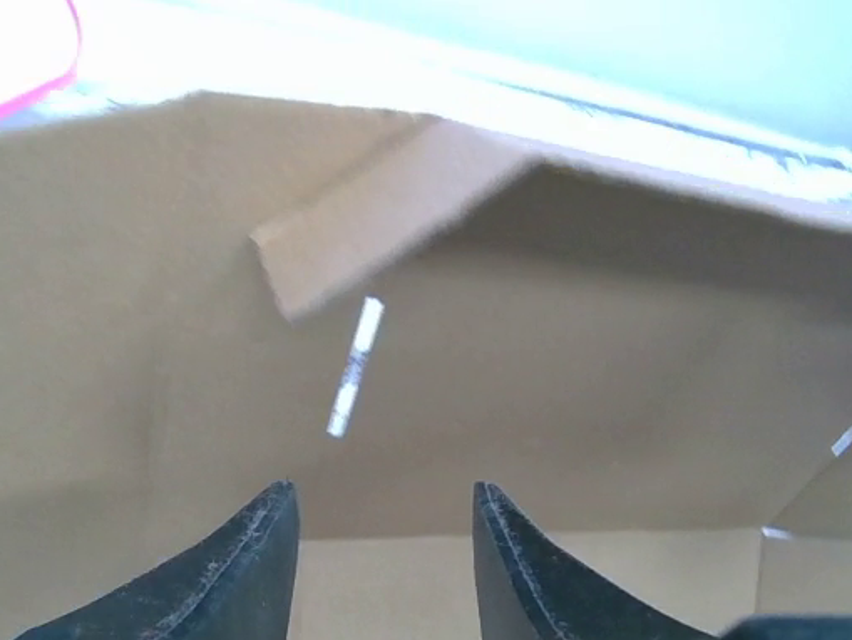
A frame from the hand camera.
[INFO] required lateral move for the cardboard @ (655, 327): right
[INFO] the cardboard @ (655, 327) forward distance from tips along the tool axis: 10.4 cm
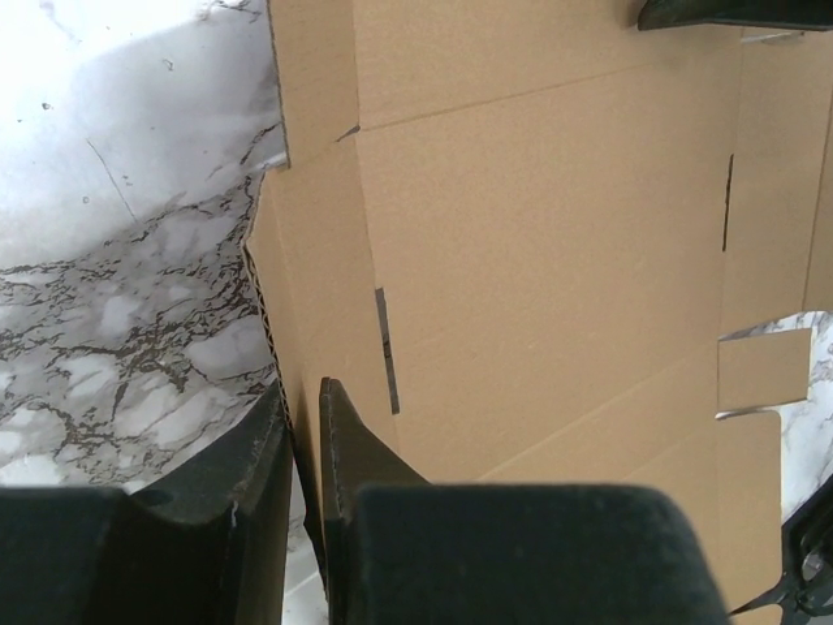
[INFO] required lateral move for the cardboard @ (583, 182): right
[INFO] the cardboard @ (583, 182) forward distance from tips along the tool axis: 14.4 cm
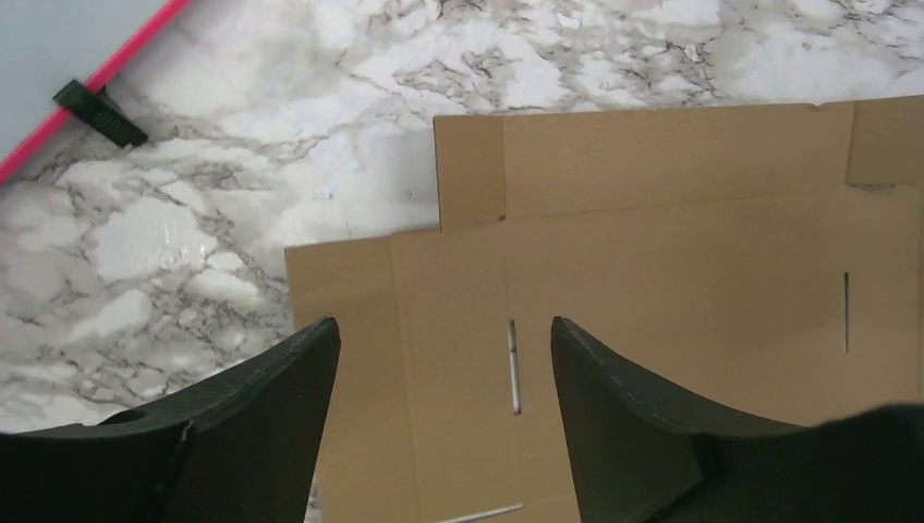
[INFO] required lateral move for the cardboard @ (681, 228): right
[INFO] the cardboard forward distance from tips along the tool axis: 13.7 cm
